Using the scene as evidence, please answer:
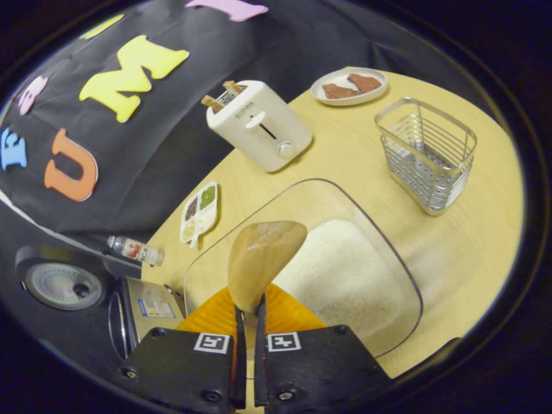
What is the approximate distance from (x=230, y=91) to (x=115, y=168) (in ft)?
1.760

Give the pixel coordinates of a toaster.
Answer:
(259,123)

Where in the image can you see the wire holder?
[426, 153]

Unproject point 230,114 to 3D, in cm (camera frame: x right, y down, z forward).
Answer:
(-6.3, -15.8, 24.0)

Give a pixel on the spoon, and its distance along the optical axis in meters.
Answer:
[261,261], 0.085 meters

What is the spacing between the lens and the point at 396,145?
0.168 meters

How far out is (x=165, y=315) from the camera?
8.40 inches

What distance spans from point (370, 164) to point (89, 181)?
0.878 m

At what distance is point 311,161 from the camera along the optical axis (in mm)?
321

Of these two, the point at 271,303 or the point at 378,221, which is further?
the point at 378,221

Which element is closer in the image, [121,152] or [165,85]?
[165,85]

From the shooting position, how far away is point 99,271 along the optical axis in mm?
201

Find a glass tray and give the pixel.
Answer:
[313, 276]

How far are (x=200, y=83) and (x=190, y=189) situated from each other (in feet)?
1.454

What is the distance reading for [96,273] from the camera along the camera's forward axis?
0.194 meters

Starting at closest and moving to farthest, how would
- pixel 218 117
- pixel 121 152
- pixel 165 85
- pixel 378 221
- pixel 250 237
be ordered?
pixel 250 237
pixel 378 221
pixel 218 117
pixel 165 85
pixel 121 152

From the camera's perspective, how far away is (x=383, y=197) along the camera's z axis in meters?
0.214

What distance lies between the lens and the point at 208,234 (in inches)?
15.64

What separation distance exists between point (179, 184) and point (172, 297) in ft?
1.573

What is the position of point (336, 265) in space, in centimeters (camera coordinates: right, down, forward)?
(7.5, 7.8, 20.6)

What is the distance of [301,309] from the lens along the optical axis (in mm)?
98
